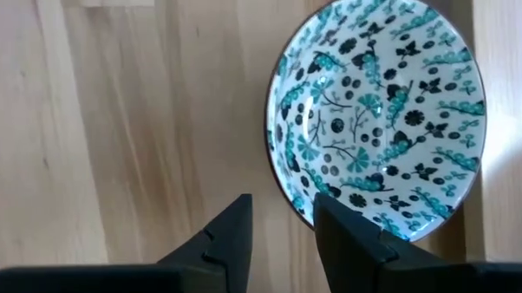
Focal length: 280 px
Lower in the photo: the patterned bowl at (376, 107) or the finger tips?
the finger tips
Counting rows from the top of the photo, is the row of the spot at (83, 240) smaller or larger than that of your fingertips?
larger
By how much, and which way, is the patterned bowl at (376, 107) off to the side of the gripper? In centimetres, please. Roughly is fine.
6 centimetres right
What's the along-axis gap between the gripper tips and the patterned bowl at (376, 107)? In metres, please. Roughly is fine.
about 0.07 metres
